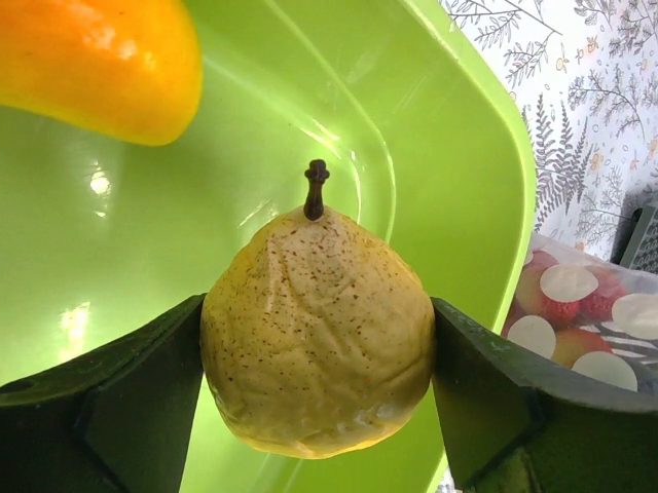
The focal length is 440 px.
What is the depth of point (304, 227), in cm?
11.5
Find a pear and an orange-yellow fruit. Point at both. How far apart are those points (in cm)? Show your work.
Pear: pixel (319, 320), depth ≈ 10.7 cm
Orange-yellow fruit: pixel (88, 62), depth ≈ 10.8 cm
Difference across the image ≈ 8.5 cm
Depth difference = 10.8 - 10.7 = 0.1 cm
Distance = sqrt(difference across the image^2 + depth difference^2) = sqrt(8.5^2 + 0.1^2) = 8.5 cm
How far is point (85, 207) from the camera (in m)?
0.157
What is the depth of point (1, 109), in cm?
13.6
